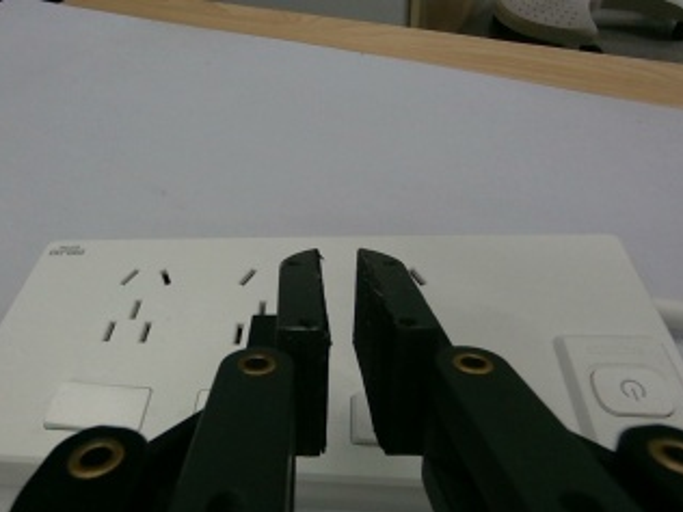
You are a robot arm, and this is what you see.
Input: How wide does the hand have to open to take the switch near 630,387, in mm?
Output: Something like 18mm.
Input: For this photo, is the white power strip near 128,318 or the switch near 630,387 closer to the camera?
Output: The switch is in front.
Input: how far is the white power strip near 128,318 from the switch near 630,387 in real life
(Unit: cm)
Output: The distance is about 14.8cm.
